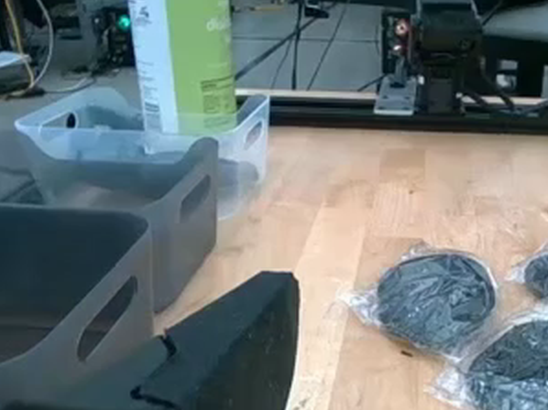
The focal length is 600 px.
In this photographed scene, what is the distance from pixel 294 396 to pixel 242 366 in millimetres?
270

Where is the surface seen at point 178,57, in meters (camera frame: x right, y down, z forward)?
(-0.099, -0.159, 0.659)

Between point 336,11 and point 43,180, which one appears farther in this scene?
point 336,11

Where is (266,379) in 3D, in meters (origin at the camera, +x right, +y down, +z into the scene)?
(-0.001, 0.025, 0.088)

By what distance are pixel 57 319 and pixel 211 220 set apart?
125 mm

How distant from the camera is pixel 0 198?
21.00 inches

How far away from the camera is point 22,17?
4162 millimetres

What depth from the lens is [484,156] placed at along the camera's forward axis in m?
0.640

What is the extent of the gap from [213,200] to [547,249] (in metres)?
0.265

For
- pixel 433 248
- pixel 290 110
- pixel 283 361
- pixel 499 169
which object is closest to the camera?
pixel 283 361

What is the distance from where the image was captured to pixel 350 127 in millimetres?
757

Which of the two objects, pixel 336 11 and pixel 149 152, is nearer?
pixel 149 152

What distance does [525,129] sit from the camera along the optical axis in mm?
700

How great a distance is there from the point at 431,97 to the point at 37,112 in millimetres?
441

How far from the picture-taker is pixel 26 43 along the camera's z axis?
429.3 cm

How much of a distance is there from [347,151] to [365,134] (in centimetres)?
6.5

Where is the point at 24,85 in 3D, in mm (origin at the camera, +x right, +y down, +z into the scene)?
(-1524, -758, 4012)

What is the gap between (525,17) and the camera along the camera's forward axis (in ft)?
3.801

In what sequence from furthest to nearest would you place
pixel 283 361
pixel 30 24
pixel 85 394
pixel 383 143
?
pixel 30 24 → pixel 383 143 → pixel 283 361 → pixel 85 394

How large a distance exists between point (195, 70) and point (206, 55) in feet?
0.066

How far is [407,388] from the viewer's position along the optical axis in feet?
1.081

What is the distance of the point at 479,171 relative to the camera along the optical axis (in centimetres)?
60.2

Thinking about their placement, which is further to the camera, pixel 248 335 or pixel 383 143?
pixel 383 143
